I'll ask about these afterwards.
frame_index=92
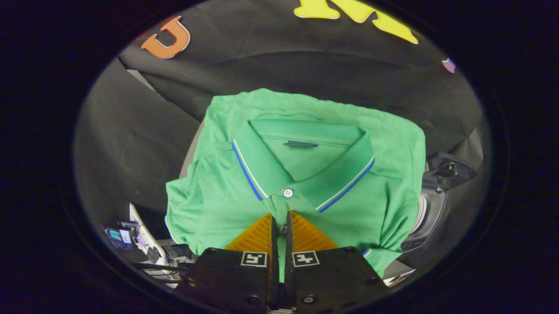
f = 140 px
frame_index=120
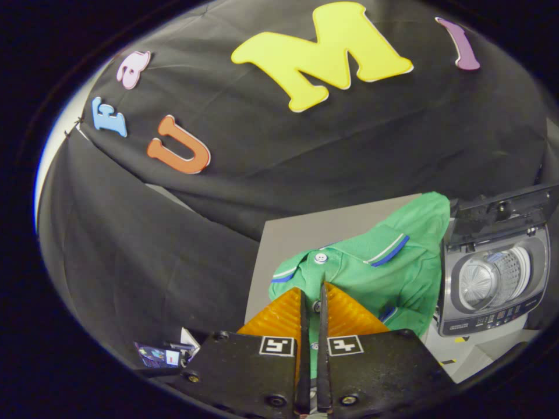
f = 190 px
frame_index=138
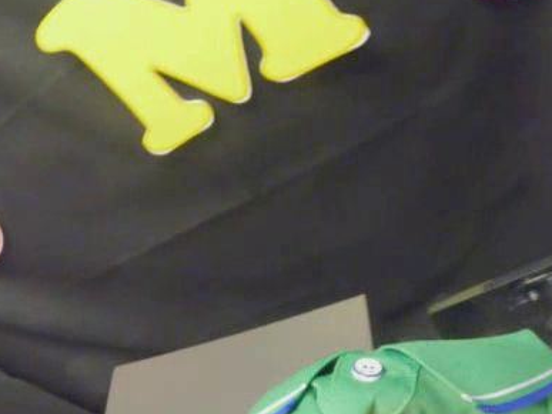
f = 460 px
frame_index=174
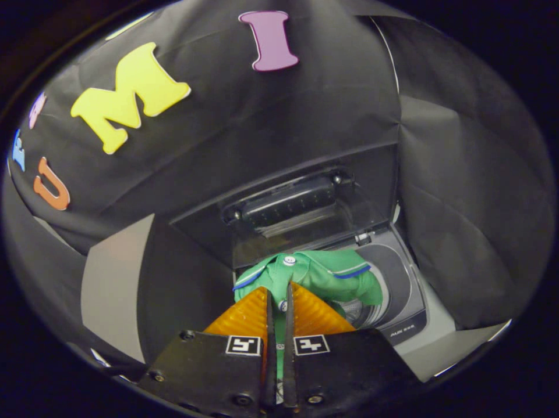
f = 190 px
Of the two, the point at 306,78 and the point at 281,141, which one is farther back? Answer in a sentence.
Given the point at 306,78 and the point at 281,141, the farther one from the lens is the point at 281,141.
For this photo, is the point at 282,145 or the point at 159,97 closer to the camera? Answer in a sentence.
Comparing how far the point at 282,145 and the point at 159,97 are from the camera, the nearer is the point at 159,97.
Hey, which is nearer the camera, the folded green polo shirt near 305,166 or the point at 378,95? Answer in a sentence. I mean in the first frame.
Between the folded green polo shirt near 305,166 and the point at 378,95, the one more in the foreground is the folded green polo shirt near 305,166.
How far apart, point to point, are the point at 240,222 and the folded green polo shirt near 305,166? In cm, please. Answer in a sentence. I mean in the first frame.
Between the point at 240,222 and the folded green polo shirt near 305,166, the distance is 11 centimeters.
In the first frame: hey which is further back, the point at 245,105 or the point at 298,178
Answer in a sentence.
Of the point at 245,105 and the point at 298,178, the one with the larger depth is the point at 245,105.
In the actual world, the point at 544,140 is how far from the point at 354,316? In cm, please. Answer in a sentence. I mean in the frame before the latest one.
The vector from the point at 544,140 to the point at 354,316 has a length of 55 centimeters.
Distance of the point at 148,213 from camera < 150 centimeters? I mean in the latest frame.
yes
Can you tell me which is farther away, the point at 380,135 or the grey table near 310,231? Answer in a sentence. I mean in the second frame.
Comparing the point at 380,135 with the grey table near 310,231, the object at greater depth is the point at 380,135.
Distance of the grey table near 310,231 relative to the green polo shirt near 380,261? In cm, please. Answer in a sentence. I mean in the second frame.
The direct distance between the green polo shirt near 380,261 and the grey table near 310,231 works out to 25 centimeters.
